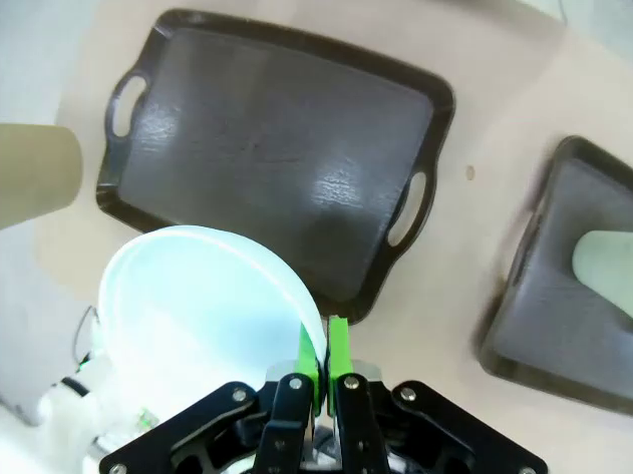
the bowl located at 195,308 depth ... 17 cm
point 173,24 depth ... 40 cm
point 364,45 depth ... 37 cm
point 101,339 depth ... 62 cm
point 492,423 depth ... 39 cm
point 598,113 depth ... 33 cm
